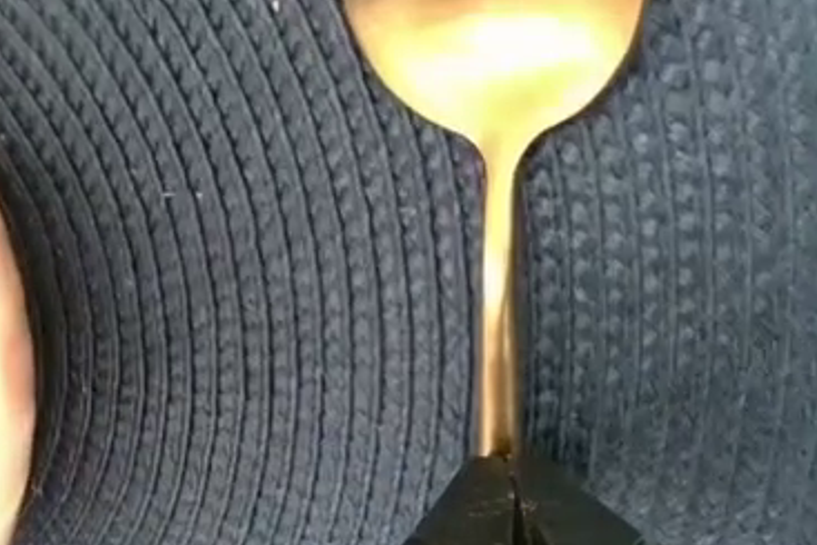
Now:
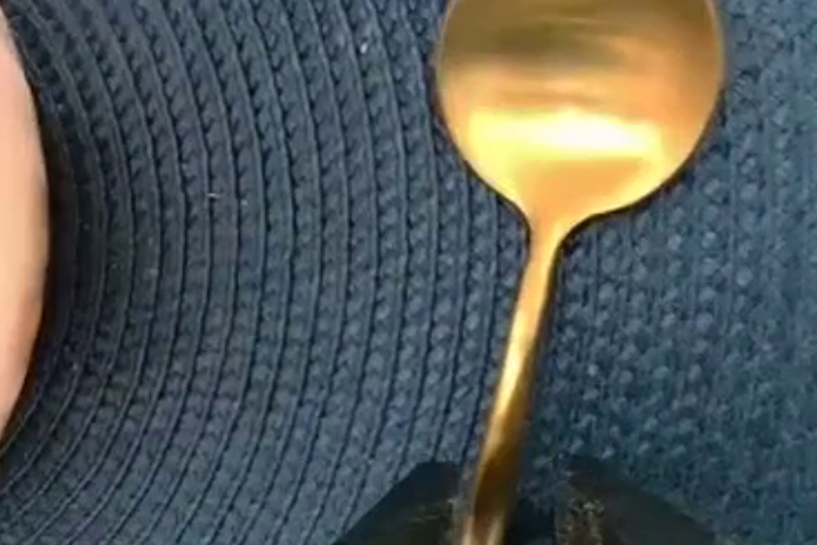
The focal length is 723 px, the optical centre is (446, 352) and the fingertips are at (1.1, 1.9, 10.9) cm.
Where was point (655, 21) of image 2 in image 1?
out of view
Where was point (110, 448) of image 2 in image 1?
[136, 459]
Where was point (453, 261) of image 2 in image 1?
[415, 210]
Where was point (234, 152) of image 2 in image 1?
[176, 145]
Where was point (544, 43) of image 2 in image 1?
out of view
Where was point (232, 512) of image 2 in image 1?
[262, 500]
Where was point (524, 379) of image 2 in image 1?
[508, 321]
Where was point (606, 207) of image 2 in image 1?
[556, 120]
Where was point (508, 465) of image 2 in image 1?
[512, 412]
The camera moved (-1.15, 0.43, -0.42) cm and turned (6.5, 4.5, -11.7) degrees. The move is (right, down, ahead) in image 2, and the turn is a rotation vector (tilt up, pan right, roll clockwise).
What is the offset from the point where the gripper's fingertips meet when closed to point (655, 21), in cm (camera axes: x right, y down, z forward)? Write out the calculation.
Match in image 1: out of view, so can't triangulate
Depth by eye ≈ 10.5 cm
Right of the camera = (x - centre x) · depth / focal length = (655 - 446) · 10.5 / 723 = 3.0 cm
Down from the camera = (y - centre y) · depth / focal length = (21 - 352) · 10.5 / 723 = -4.8 cm
From the fingertips = (right, down, depth) - fingertips = (3.0, -4.8, 10.5) - (1.1, 1.9, 10.9) = (1.9, -6.7, -0.4) cm
If I closed now, would that point be between the fingertips? no
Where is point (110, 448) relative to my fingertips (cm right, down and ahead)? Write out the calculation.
Match in image 1: (136, 459)
Lens distortion: small
Without the rotation = (136, 459) rotated by (-6.5, -4.5, 11.7) degrees = (35, 474)
Disparity in x = 35 - 110 = -75 px
Pixels from centre = 35 - 446 = -411 px
Depth = (focal length · move right - pixels from centre · move ahead) / disparity = (723 · (-1.15) - (-411) · (-0.42)) / (-75) = (-831.45 - 172.62) / (-75) = -1004.07 / (-75) = 13.4 cm
Right of the camera = (x - centre x) · depth / focal length = (110 - 446) · 13.4 / 723 = -6.2 cm
Down from the camera = (y - centre y) · depth / focal length = (448 - 352) · 13.4 / 723 = 1.8 cm
From the fingertips = (right, down, depth) - fingertips = (-6.2, 1.8, 13.4) - (1.1, 1.9, 10.9) = (-7.3, -0.1, 2.5) cm
If I closed now, would that point be between the fingertips? no
